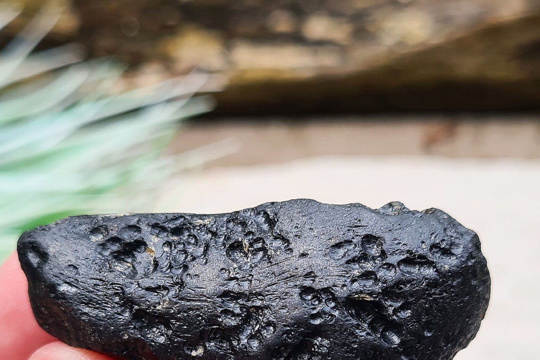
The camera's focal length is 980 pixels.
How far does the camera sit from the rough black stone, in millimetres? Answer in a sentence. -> The camera is 127 mm from the rough black stone.
